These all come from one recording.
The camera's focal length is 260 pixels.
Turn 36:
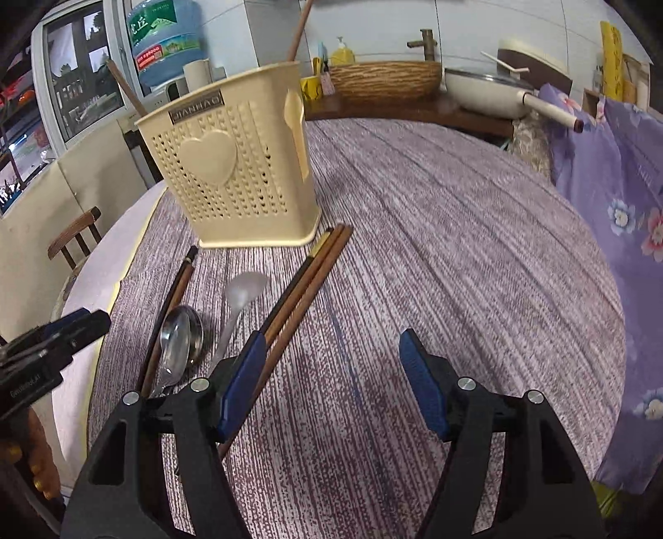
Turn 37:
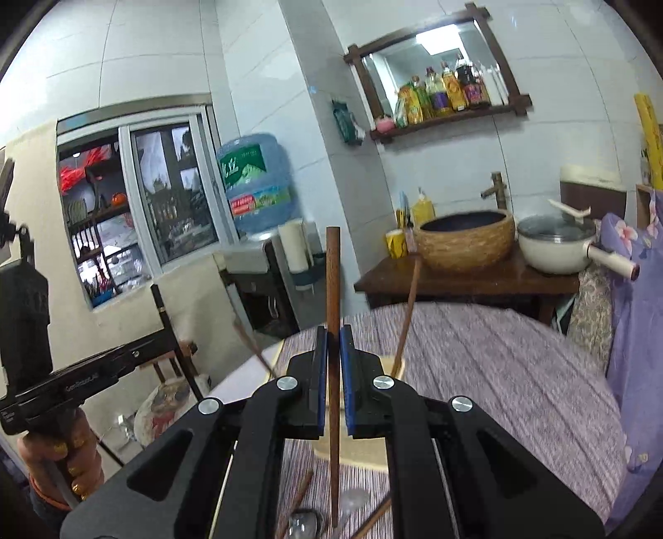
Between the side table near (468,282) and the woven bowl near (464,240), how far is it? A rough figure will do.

roughly 0.12 m

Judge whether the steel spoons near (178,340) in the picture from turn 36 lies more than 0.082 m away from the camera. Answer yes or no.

Yes.

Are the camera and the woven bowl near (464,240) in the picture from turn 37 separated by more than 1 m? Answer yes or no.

No.

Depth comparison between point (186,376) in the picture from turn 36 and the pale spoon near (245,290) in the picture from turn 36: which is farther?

The pale spoon near (245,290) in the picture from turn 36 is deeper.

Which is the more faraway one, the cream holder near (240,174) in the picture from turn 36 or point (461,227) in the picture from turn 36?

Looks like point (461,227) in the picture from turn 36.

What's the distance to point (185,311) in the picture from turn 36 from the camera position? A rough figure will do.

I'd estimate 0.17 m.

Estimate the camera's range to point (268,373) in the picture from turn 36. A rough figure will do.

0.15 m from the camera.

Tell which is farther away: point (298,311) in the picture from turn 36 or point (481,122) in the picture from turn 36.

Point (481,122) in the picture from turn 36 is deeper.

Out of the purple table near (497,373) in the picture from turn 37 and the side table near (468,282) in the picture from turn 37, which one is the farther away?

The side table is farther.

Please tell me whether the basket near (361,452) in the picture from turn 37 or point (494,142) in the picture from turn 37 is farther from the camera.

Farther: point (494,142) in the picture from turn 37

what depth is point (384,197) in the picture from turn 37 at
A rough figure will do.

Somewhere near 1.17 m.

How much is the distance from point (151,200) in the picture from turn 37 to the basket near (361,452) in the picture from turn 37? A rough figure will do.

Roughly 1.15 m.

